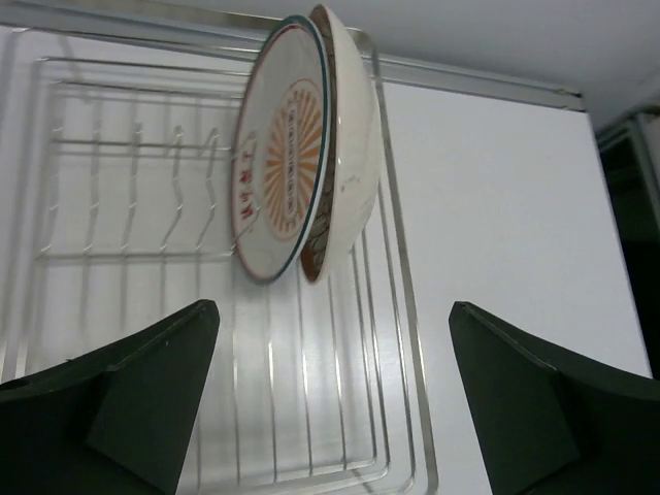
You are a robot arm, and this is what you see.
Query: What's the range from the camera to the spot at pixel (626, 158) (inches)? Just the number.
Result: 29.0
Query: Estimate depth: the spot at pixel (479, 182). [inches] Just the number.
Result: 19.7
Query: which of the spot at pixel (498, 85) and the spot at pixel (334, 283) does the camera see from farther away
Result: spot at pixel (498, 85)
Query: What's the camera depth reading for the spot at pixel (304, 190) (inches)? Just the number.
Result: 10.5
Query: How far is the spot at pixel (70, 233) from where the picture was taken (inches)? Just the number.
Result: 14.2
